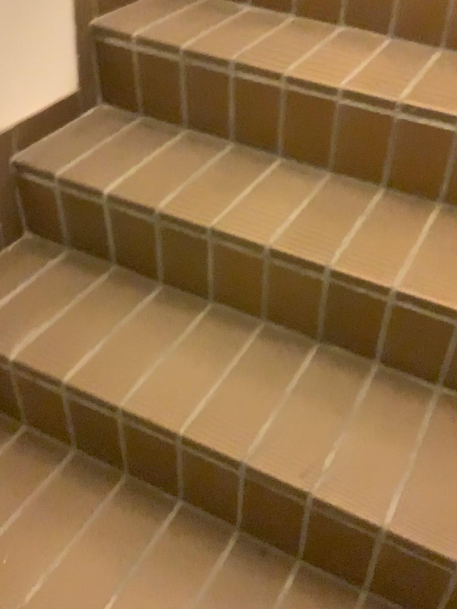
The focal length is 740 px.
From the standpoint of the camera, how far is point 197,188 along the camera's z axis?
4.39 ft

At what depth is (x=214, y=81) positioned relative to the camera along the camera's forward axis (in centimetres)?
140

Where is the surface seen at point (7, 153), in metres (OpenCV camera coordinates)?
(-0.41, -0.28, 1.35)

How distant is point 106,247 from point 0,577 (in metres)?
0.60

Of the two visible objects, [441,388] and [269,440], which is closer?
[269,440]

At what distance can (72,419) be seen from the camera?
49.2 inches

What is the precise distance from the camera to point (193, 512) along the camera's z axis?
4.02 feet

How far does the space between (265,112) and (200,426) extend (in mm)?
617

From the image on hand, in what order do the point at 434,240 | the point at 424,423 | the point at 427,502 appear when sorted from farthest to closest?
the point at 434,240
the point at 424,423
the point at 427,502

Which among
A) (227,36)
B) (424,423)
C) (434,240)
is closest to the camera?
(424,423)

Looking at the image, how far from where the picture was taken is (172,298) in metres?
1.37

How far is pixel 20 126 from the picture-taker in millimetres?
1380

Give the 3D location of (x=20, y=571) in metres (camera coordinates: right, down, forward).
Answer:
(-0.30, 0.39, 1.11)

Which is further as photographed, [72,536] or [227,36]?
[227,36]

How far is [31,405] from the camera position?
1.28 meters

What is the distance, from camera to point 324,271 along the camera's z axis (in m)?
1.19

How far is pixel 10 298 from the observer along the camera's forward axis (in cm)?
134

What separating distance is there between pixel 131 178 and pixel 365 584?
778 millimetres

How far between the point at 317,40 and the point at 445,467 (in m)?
0.86

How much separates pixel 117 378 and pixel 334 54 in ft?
2.49

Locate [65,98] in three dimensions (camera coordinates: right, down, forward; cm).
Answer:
(-33, -42, 148)

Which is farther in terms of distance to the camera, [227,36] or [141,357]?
[227,36]

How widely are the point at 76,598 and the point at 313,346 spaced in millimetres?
541
